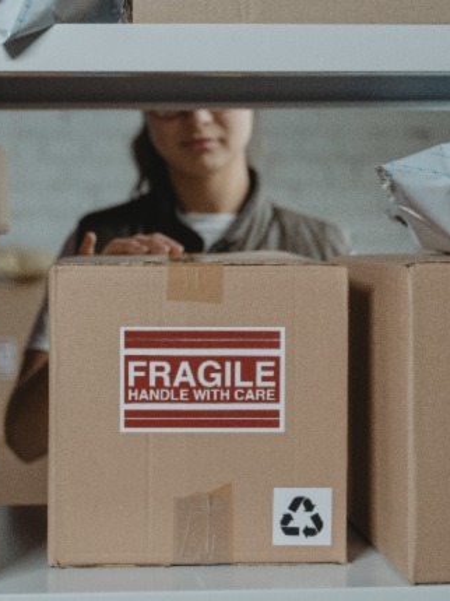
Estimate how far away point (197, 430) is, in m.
0.79
